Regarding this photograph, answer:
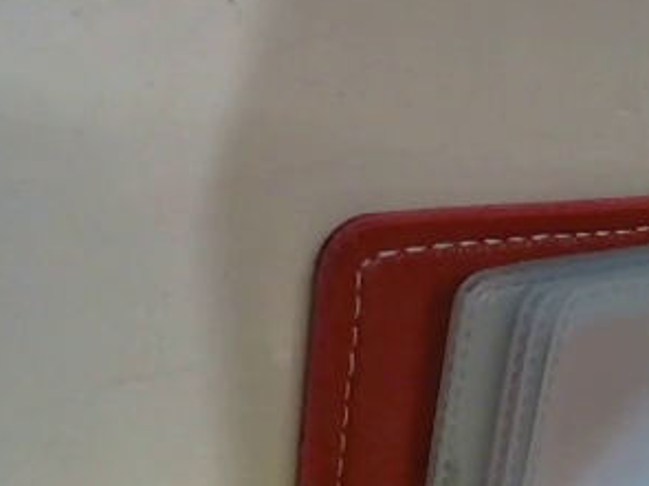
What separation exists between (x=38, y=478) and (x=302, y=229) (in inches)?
1.22

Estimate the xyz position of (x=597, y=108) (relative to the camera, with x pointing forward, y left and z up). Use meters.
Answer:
(0.090, -0.028, 0.014)

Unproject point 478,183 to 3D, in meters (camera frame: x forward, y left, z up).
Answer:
(0.085, -0.015, 0.006)

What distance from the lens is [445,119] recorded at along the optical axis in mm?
81

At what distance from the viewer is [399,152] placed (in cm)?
7.9

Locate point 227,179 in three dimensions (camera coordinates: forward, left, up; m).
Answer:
(0.072, 0.008, 0.005)

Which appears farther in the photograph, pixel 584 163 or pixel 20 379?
pixel 584 163

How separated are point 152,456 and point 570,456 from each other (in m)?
0.045

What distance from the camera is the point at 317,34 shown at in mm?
71

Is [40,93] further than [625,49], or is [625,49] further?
[625,49]

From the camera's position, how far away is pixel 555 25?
0.083 metres

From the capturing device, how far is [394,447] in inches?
3.37

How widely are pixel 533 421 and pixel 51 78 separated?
2.24 inches

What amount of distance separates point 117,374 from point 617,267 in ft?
0.169

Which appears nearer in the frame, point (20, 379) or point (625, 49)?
point (20, 379)

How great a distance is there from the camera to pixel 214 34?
67mm

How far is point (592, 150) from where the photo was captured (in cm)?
9.2

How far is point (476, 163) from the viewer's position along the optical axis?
84mm

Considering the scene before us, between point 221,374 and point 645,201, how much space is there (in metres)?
0.052

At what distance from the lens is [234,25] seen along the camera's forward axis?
0.068 m
